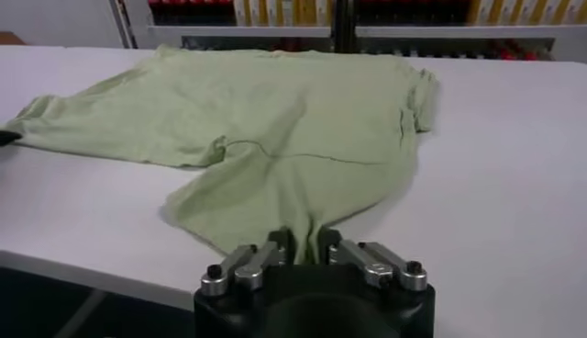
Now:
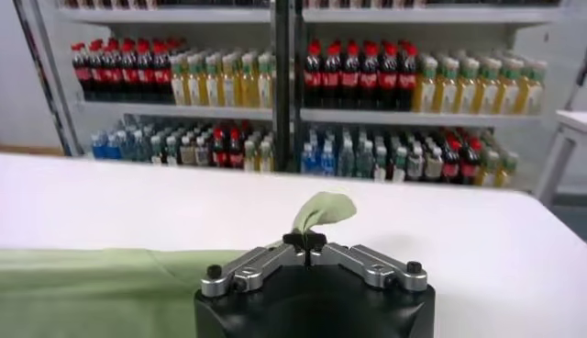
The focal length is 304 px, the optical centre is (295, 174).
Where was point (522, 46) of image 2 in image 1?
out of view
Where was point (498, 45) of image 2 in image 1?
out of view
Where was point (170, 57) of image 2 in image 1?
out of view
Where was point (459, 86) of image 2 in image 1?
out of view
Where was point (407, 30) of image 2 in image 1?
out of view
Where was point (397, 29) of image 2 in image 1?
out of view
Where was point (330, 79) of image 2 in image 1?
out of view
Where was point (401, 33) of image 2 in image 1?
out of view
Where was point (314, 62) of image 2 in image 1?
out of view
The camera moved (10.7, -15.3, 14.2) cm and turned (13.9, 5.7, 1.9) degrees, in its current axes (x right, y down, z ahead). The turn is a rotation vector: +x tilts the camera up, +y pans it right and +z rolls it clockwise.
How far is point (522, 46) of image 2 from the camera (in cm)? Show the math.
Same point in image 1: out of view, so can't triangulate
Depth by eye ≈ 130.4 cm
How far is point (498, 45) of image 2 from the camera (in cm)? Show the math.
Same point in image 1: out of view, so can't triangulate
Depth by eye ≈ 132.4 cm
